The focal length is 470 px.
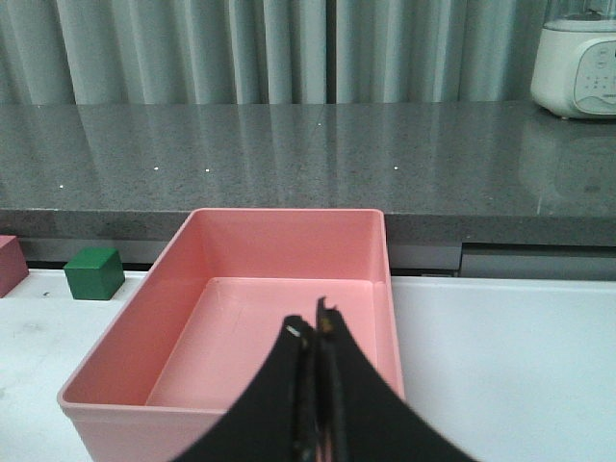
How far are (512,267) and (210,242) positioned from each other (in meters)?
0.40

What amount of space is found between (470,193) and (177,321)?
1.348ft

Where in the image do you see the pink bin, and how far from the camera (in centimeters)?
[126, 356], 41.6 centimeters

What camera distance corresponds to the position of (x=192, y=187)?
69.9 cm

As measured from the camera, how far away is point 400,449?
63 millimetres

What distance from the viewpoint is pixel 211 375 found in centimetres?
47.7

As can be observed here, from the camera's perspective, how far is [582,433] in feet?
1.34

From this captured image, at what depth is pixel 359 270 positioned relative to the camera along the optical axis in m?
0.61

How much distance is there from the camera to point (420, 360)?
493mm

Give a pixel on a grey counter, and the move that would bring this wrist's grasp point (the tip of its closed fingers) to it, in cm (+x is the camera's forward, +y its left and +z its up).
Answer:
(308, 153), offset (71.2, -0.3, 14.8)

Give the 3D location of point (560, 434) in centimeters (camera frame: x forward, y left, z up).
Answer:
(41.0, -21.9, -18.4)

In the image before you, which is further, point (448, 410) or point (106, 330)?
point (448, 410)

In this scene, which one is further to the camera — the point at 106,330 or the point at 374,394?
the point at 106,330

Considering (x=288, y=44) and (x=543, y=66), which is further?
(x=288, y=44)

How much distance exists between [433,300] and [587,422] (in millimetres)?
204

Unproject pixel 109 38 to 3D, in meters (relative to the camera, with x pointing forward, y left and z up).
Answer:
(1.208, 0.494, 0.457)

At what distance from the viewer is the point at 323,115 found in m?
1.08

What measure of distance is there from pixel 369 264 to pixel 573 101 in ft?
1.93

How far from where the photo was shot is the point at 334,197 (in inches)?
25.58
